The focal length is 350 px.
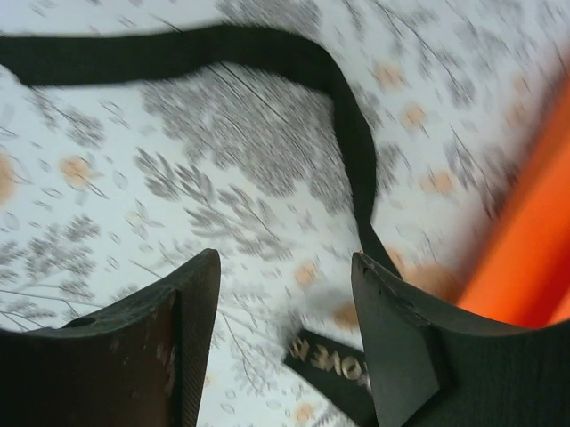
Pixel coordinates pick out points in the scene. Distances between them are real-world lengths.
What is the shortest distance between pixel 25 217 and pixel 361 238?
0.645 ft

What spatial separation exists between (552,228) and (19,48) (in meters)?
0.306

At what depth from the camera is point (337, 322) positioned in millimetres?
236

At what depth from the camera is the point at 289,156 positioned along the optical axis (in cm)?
20.5

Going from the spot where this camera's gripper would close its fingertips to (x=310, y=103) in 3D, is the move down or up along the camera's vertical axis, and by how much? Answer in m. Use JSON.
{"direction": "up", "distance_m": 0.082}

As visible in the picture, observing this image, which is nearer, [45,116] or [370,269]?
[370,269]

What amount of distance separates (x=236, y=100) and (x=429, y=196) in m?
0.134

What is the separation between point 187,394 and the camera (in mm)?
102

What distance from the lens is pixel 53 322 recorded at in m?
0.208

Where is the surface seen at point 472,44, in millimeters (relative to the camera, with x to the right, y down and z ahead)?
(113, -101, 205)

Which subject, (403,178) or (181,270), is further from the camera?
(403,178)

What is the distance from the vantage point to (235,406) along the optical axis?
0.240 meters

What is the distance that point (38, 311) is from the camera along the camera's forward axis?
0.674ft

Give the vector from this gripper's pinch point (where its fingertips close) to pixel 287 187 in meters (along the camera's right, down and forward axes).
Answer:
(0.002, -0.035, 0.060)

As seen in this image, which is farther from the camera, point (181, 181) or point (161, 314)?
point (181, 181)

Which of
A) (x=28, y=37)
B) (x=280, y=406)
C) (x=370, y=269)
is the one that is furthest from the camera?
(x=280, y=406)

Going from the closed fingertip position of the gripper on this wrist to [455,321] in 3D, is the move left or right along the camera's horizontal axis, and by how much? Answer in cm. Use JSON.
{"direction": "right", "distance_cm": 3.5}

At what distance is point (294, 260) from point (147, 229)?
9.0 centimetres

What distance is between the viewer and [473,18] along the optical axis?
0.201 m

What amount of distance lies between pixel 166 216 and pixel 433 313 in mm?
162

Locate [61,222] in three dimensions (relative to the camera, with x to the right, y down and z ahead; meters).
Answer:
(-0.125, 0.005, 0.195)

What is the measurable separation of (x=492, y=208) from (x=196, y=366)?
214 millimetres

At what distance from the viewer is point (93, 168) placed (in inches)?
7.52

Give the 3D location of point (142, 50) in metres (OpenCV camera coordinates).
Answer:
(-0.073, -0.086, 0.181)

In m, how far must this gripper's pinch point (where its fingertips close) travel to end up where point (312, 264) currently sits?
0.077

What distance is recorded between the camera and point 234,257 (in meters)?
0.215

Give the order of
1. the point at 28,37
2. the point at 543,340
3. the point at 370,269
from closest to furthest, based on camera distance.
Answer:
the point at 543,340, the point at 370,269, the point at 28,37
